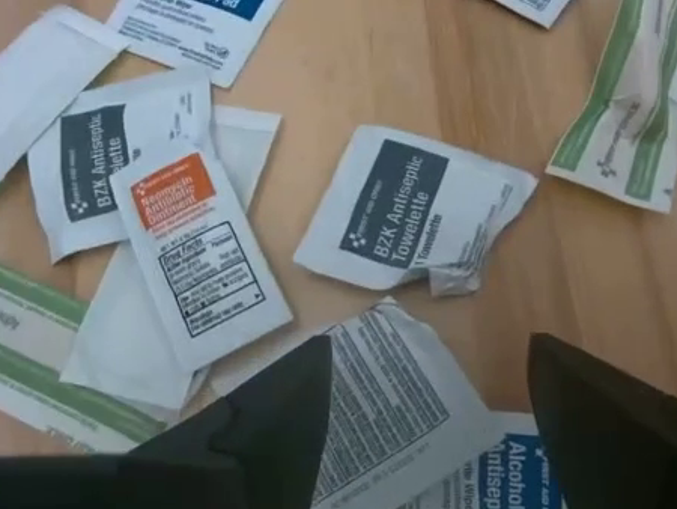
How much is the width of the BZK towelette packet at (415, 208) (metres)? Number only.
0.05
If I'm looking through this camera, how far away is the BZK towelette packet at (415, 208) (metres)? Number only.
0.13
